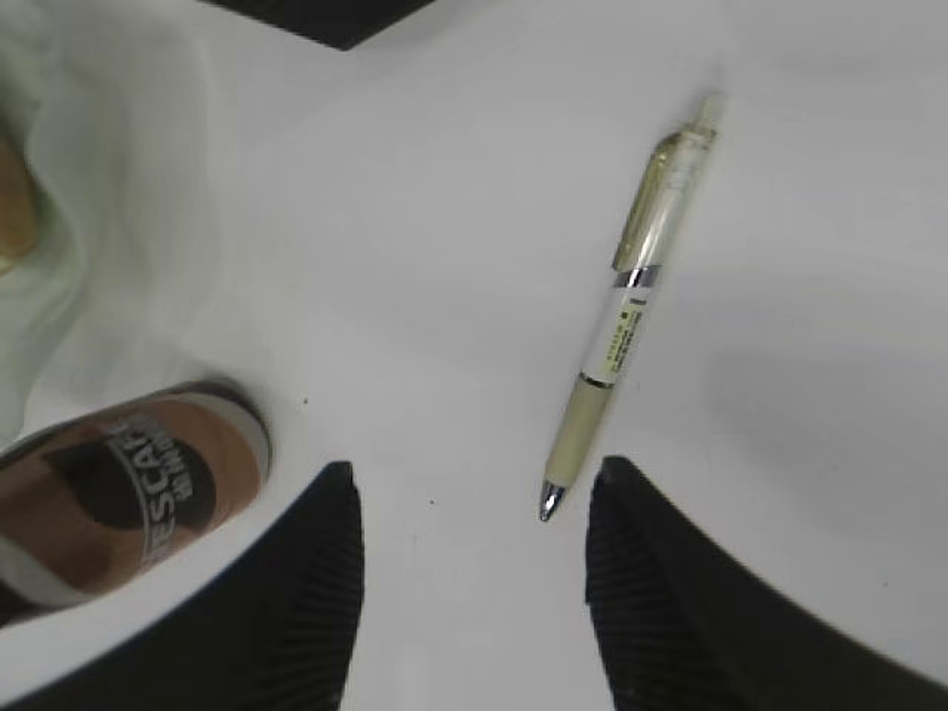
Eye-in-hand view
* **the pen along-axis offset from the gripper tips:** 11 cm
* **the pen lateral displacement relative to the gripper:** right: 5 cm
